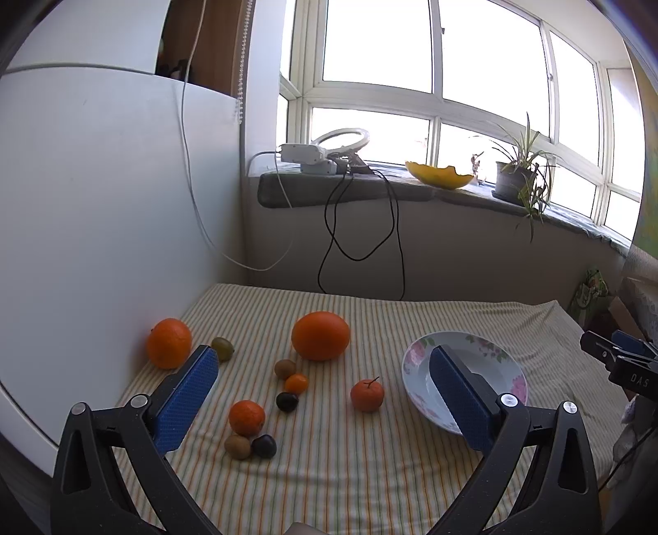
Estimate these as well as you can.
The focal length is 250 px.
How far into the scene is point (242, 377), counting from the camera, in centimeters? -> Estimated at 28.6 cm.
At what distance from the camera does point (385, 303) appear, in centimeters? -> Roughly 44.7 cm.
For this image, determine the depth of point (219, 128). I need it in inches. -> Maybe 16.6 in.
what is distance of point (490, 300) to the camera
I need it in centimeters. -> Maybe 64.2 cm.
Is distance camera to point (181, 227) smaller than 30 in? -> Yes
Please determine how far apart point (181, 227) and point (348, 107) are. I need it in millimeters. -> It's about 1103 mm.
